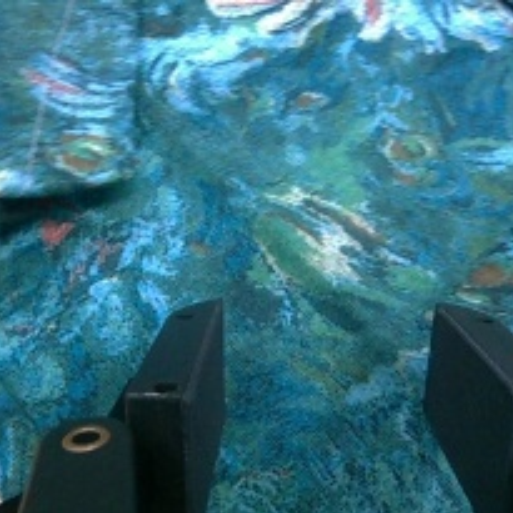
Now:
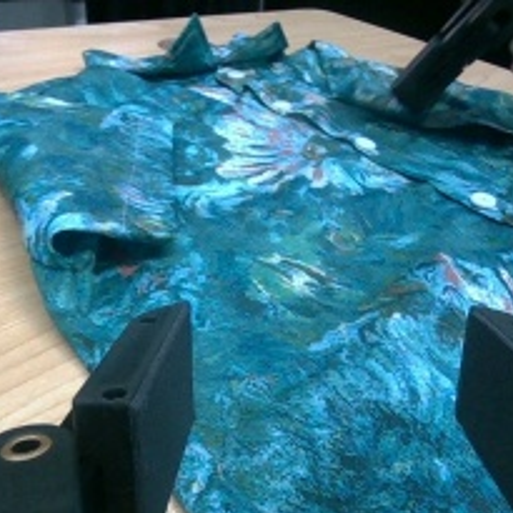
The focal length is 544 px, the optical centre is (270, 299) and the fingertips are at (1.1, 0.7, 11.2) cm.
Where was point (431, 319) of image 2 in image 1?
out of view
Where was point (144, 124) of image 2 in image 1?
out of view
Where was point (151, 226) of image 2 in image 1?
[86, 158]
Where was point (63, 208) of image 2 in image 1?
out of view
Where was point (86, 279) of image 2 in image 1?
out of view
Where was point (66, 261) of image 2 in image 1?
out of view
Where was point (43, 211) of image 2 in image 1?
out of view
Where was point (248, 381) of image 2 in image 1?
[246, 482]
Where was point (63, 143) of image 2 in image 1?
out of view
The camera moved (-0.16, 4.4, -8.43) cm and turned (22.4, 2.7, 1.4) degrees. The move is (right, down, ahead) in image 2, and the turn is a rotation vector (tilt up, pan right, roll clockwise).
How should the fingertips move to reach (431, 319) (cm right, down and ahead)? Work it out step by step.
Same point in image 1: out of view, so can't triangulate
Depth by eye ≈ 19.3 cm
Right of the camera = (x - centre x) · depth / focal length = (431 - 270) · 19.3 / 544 = 5.7 cm
Down from the camera = (y - centre y) · depth / focal length = (319 - 299) · 19.3 / 544 = 0.7 cm
From the fingertips = (right, down, depth) - fingertips = (5.7, 0.7, 19.3) - (1.1, 0.7, 11.2) = (4.6, 0.0, 8.1) cm
Between the fingers? no
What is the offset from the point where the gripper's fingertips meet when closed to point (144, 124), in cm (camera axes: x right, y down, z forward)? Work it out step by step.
Same point in image 1: out of view, so can't triangulate
Depth by eye ≈ 29.5 cm
Right of the camera = (x - centre x) · depth / focal length = (144 - 270) · 29.5 / 544 = -6.8 cm
Down from the camera = (y - centre y) · depth / focal length = (124 - 299) · 29.5 / 544 = -9.5 cm
From the fingertips = (right, down, depth) - fingertips = (-6.8, -9.5, 29.5) - (1.1, 0.7, 11.2) = (-7.9, -10.2, 18.3) cm
Between the fingers? no
